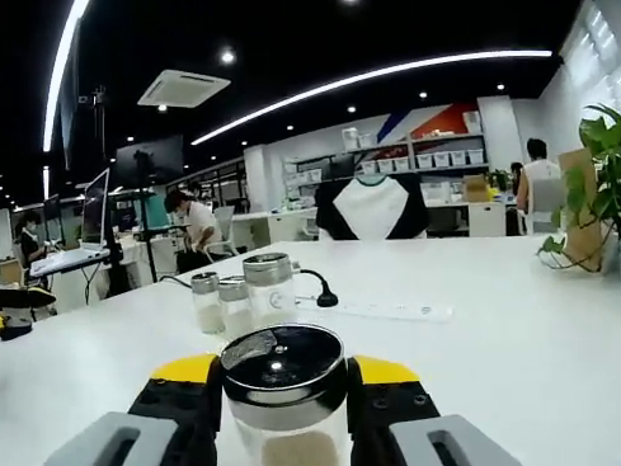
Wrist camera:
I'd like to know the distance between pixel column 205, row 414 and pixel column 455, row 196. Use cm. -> 321.1 cm.
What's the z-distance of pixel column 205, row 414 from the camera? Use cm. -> 6.2 cm.
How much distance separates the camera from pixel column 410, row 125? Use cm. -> 479.4 cm.
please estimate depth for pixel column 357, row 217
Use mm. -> 1112 mm.
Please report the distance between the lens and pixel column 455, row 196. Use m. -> 2.743 m.
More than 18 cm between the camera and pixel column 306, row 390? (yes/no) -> No.
